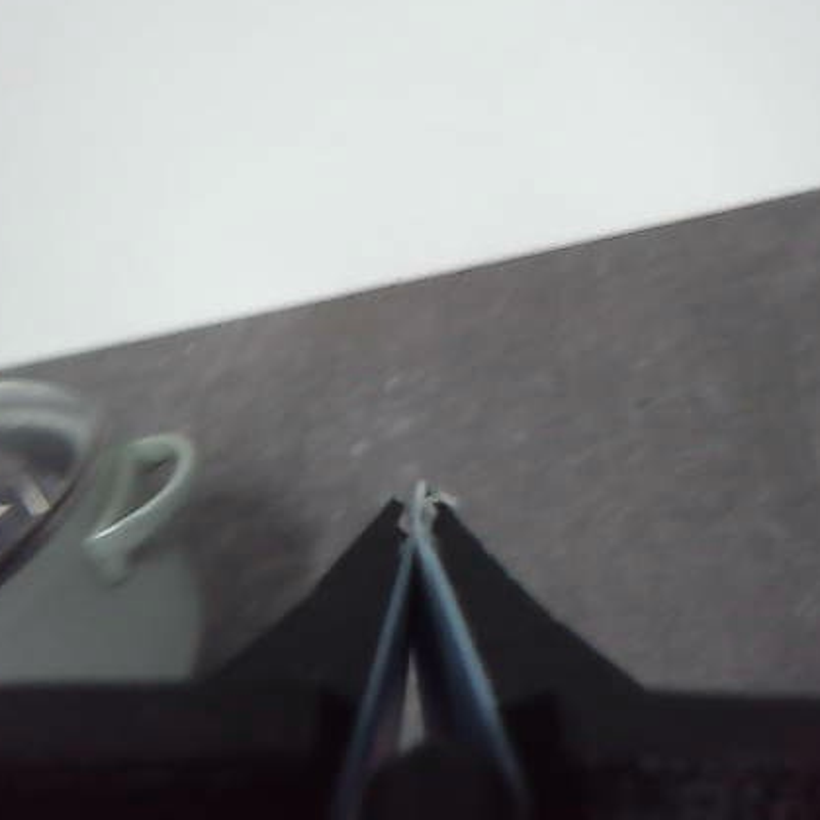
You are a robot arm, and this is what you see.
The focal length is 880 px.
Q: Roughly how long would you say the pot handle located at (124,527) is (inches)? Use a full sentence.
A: Based on the photo, the length of the pot handle located at (124,527) is estimated at 2.8 inches.
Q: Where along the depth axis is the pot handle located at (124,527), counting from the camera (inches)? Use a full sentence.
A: The depth of the pot handle located at (124,527) is 13.8 inches.
